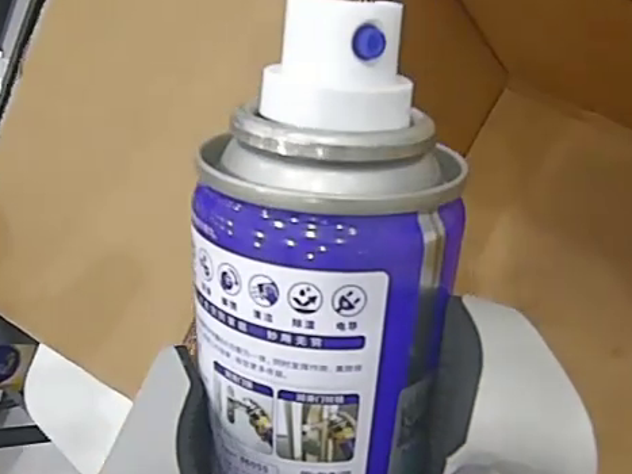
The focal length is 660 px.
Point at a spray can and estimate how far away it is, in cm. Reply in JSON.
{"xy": [324, 282], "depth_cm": 9.1}
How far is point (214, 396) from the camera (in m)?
0.110
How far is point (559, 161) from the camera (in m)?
0.355
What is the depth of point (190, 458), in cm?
10.2
